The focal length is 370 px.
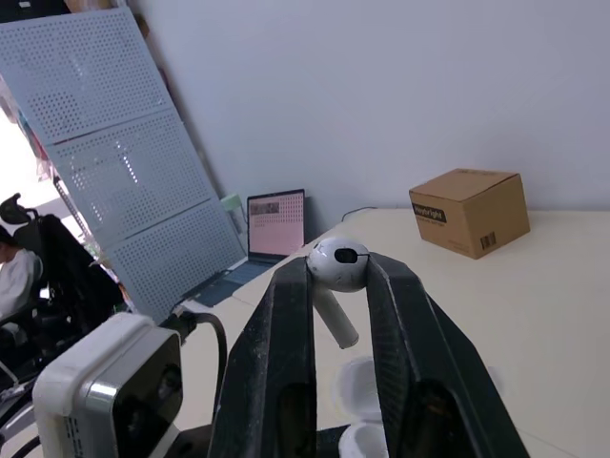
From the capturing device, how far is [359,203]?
0.927m

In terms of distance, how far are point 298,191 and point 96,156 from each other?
0.707 metres

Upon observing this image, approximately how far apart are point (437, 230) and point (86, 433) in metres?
0.558

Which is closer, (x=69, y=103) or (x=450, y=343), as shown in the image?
(x=450, y=343)

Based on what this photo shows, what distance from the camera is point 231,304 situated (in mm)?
693

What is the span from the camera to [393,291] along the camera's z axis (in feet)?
0.254

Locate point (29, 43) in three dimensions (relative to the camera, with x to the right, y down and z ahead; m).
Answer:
(-0.839, -0.569, 1.126)

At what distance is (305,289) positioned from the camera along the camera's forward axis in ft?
0.255

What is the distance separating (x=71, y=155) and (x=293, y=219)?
75.8 centimetres

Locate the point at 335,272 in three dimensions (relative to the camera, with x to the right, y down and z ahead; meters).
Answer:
(0.008, 0.010, 0.095)

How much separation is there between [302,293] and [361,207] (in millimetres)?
867

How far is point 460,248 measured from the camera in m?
0.560

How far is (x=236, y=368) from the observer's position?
0.206 ft

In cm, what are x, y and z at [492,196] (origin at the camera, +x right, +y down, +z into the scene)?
(26.2, -5.0, 52.4)

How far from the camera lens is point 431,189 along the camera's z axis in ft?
1.964

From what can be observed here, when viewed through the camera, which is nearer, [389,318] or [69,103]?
[389,318]

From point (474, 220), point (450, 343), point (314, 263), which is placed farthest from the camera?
point (474, 220)

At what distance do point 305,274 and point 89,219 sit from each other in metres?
1.363

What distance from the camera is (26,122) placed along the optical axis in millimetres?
1184

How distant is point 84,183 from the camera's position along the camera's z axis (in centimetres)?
122.7

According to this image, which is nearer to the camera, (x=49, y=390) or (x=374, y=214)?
(x=49, y=390)

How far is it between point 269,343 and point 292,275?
24 millimetres

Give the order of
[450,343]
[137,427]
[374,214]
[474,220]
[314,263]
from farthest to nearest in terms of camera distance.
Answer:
[374,214] > [474,220] > [137,427] > [314,263] > [450,343]
